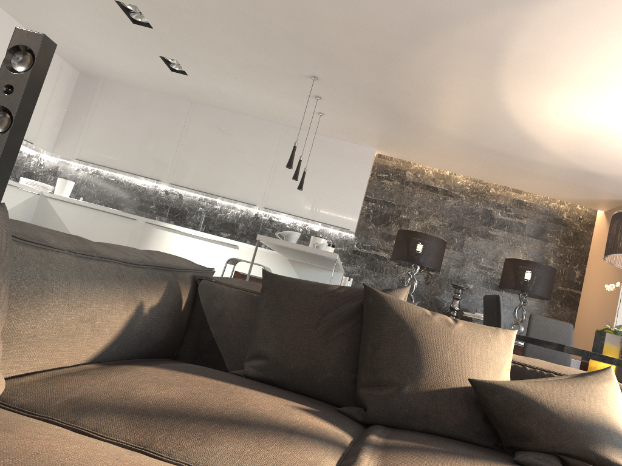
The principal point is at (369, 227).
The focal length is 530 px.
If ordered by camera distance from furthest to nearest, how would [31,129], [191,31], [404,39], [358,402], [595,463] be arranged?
[31,129] → [191,31] → [404,39] → [358,402] → [595,463]

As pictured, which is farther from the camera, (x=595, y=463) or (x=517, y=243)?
(x=517, y=243)

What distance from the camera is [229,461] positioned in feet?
2.98

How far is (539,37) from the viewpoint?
321cm

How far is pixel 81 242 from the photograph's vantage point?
4.34 ft

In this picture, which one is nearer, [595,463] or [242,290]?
[595,463]

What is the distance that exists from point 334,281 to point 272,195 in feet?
4.31

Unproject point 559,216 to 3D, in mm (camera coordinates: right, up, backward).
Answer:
(2374, 143, -6699)

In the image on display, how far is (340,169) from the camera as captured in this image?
6336 mm

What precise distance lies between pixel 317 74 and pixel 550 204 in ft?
11.8

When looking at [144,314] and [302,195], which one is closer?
[144,314]

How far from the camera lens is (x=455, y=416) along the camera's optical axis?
1.33 meters

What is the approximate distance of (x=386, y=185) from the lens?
6.69 m

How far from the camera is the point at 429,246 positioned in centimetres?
599

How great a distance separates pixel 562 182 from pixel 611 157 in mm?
1083

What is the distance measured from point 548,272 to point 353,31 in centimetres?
364

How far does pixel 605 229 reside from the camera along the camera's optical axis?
6349mm

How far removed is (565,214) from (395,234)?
2148mm

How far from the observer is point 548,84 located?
3.76 metres

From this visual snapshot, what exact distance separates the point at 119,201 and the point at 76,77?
5.05 feet

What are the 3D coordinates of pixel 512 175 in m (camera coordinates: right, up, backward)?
(1.62, 0.59, -6.04)

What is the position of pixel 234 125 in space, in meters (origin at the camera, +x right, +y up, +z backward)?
(-1.62, 1.22, -6.37)

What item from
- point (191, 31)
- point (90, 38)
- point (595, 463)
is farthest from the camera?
point (90, 38)
